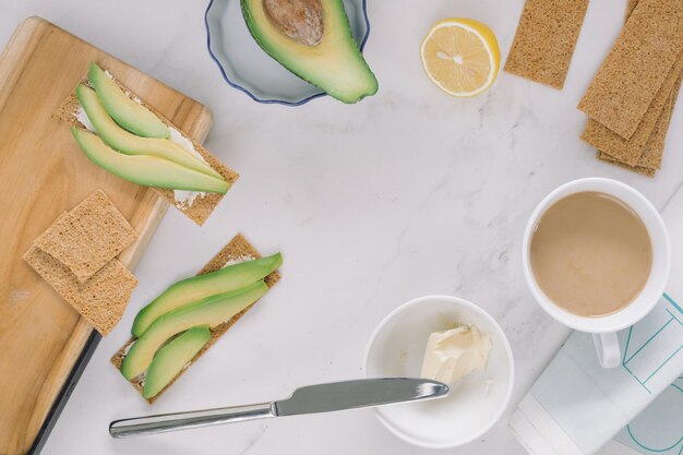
Query: camera to the white coffee cup at (x=639, y=302) distance pls
Result: about 782 mm
Query: camera to the butter knife at (x=289, y=407) distance pls
Result: about 807 mm
Query: camera to the cracker on cutting board at (x=181, y=204) distance pls
Result: about 828 mm
Query: camera to the white ceramic bowl at (x=464, y=394) distance pls
Result: about 817 mm
Query: camera to the lemon half at (x=460, y=56) distance pls
Result: about 809 mm
